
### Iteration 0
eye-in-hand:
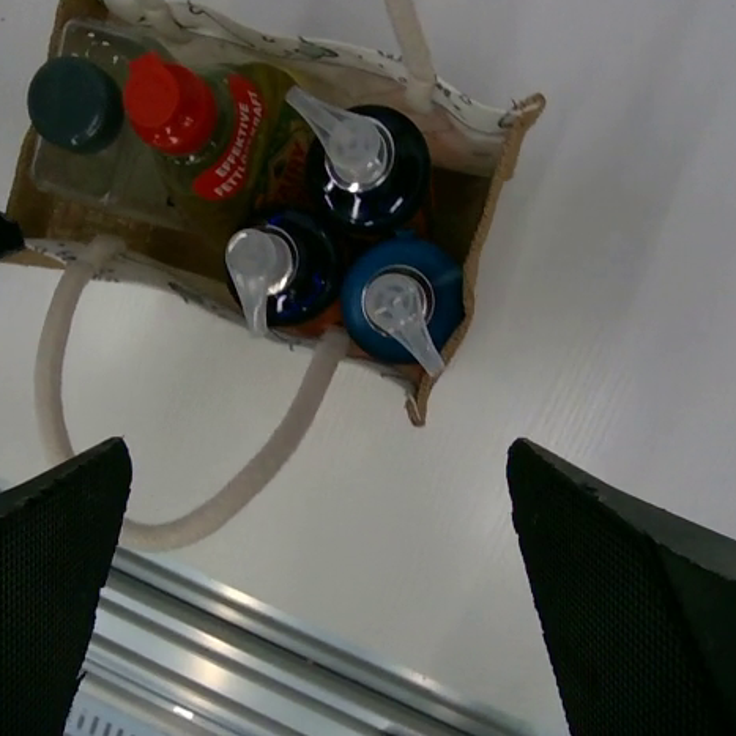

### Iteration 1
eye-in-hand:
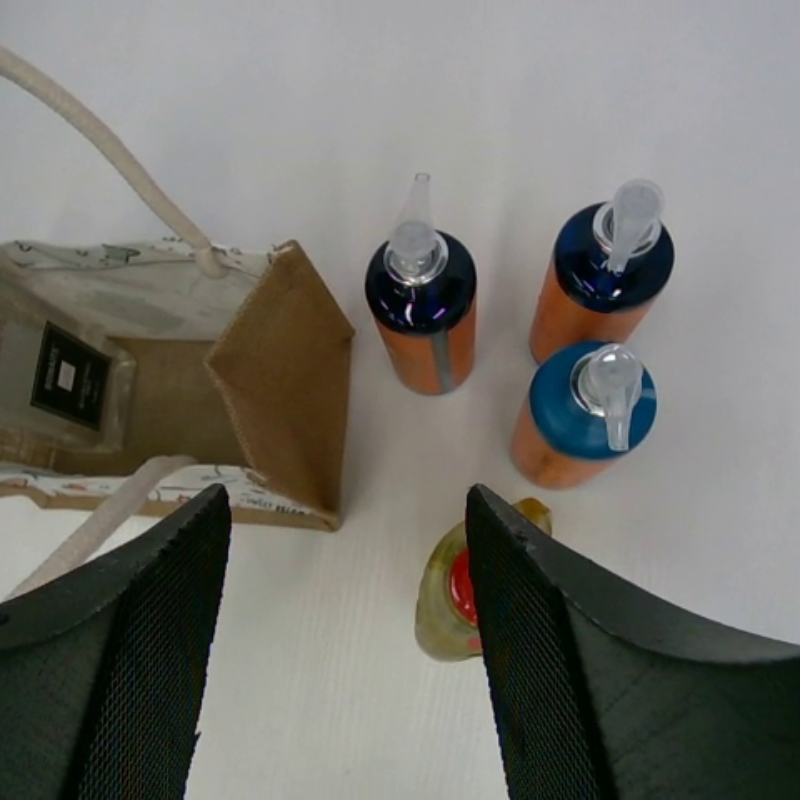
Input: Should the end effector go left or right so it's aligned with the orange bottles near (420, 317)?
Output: right
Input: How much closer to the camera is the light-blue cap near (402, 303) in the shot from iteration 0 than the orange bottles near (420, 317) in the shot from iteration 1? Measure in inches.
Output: 3.3
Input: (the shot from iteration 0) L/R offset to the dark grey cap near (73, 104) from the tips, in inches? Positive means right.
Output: -3.7
